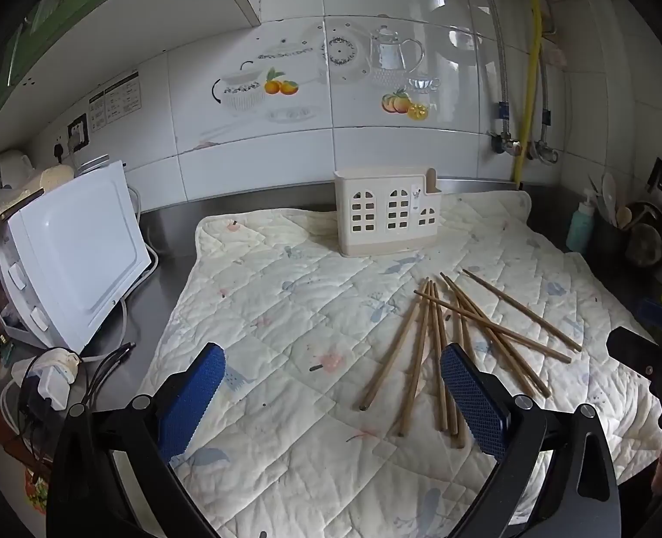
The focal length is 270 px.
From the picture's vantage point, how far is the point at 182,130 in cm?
43.6

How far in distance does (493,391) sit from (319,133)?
51.3 centimetres

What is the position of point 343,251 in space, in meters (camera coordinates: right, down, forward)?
(0.023, -0.031, 0.476)

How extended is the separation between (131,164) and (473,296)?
0.73 m

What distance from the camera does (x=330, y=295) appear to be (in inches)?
14.94

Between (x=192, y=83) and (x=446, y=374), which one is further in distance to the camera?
(x=192, y=83)

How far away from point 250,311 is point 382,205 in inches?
10.53

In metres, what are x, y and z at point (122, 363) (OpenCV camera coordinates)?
(-0.300, 0.134, 0.278)

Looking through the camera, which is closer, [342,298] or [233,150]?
[342,298]

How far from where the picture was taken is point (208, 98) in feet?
1.35

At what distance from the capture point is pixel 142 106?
389 millimetres

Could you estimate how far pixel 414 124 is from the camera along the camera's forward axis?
18.57 inches

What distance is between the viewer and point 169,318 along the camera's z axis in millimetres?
369

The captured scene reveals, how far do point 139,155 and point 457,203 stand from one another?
2.358 ft

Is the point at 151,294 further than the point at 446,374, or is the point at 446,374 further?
the point at 151,294

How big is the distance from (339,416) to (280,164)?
45.9 centimetres

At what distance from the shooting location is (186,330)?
0.33 m

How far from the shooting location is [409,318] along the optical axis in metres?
0.33

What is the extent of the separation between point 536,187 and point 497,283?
1.269 ft

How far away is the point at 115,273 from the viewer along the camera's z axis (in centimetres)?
37.8

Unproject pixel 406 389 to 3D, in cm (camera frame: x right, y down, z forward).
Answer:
(7.4, 11.8, 23.7)

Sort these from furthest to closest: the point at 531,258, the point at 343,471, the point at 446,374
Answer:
1. the point at 531,258
2. the point at 343,471
3. the point at 446,374

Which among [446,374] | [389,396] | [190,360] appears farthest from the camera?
[190,360]
